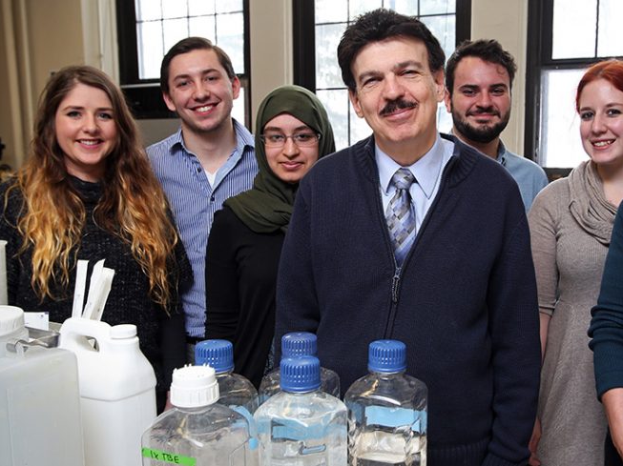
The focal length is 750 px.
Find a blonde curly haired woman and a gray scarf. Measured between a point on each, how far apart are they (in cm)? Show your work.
Blonde curly haired woman: at (92, 218), depth: about 154.0 cm
Gray scarf: at (591, 202), depth: about 156.5 cm
Offset in the image plane: about 103.0 cm
Depth offset = 156.5 - 154.0 = 2.5 cm
Distance = sqrt(offset in the image plane^2 + depth offset^2) = sqrt(103.0^2 + 2.5^2) = 103.0 cm
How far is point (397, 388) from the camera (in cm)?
95.7
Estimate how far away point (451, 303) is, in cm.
113.9
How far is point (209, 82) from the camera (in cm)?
181.6
